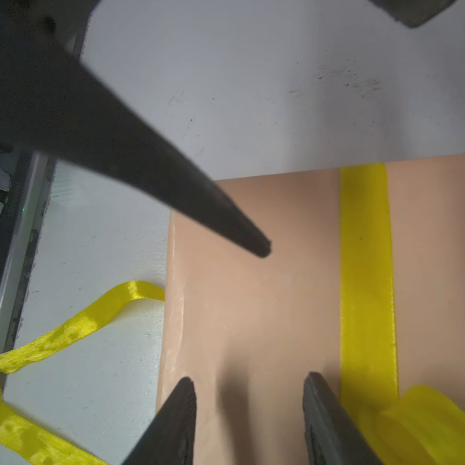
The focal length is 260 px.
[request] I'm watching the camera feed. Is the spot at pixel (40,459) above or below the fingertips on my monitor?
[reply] below
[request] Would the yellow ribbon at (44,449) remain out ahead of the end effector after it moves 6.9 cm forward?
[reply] no
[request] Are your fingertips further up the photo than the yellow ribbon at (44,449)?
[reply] yes
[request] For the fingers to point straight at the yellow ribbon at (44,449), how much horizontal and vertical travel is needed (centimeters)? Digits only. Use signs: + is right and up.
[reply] -12.7, -11.6
